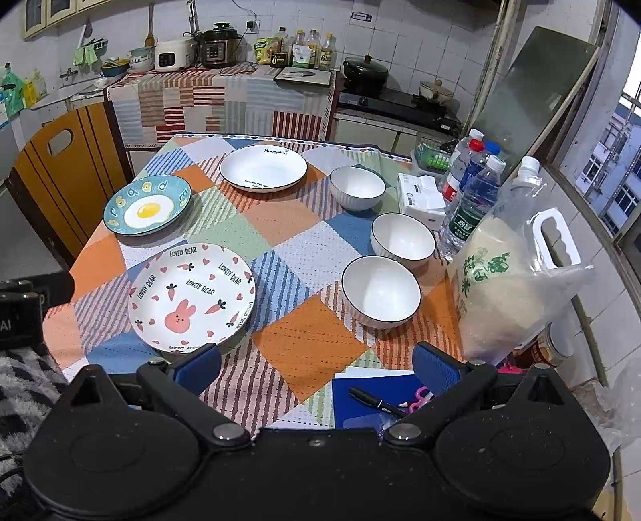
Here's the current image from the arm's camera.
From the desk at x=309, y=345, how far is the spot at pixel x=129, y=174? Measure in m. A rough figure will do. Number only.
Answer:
0.80
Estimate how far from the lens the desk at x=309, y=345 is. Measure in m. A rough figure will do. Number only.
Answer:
0.41
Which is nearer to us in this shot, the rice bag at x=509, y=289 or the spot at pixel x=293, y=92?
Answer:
rice bag at x=509, y=289
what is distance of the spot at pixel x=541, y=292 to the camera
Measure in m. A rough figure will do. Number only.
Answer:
0.30
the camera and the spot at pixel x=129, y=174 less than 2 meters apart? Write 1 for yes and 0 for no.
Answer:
1
